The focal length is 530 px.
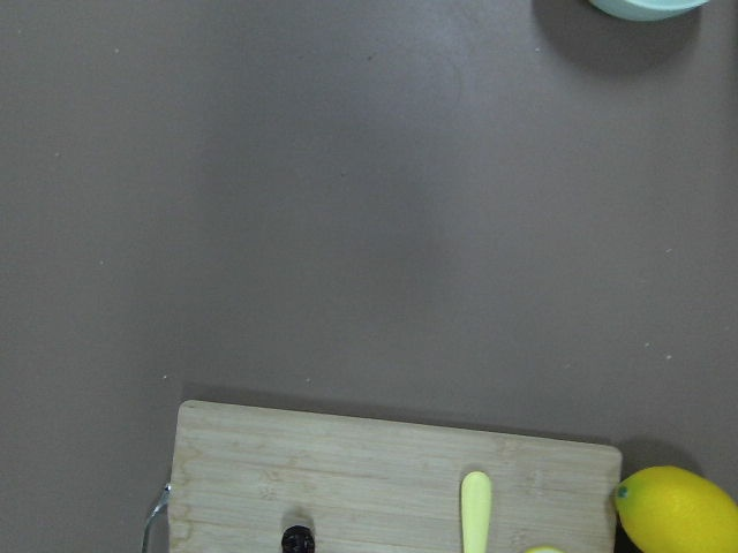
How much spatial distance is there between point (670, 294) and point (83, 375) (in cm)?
46.0

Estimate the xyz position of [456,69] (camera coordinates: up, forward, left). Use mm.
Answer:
(162, 421, -68)

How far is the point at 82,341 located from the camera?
0.413m

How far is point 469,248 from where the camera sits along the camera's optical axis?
16.38 inches

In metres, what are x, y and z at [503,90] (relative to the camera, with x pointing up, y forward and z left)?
(0.146, 0.420, -0.105)

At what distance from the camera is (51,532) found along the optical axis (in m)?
0.407

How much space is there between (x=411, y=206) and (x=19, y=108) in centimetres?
31.9

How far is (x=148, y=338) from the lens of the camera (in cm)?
41.3

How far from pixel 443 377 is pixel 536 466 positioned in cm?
9.3

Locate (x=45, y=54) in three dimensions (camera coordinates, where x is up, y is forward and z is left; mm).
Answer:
(175, 420, 257)

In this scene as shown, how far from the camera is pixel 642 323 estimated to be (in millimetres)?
414

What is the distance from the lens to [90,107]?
0.419m

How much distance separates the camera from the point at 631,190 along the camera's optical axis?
0.418 metres

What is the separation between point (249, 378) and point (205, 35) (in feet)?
0.895

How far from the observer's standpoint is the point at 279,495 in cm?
39.3

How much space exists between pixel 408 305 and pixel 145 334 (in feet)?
0.672

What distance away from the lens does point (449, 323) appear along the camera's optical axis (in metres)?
0.414

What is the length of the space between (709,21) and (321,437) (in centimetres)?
44.7
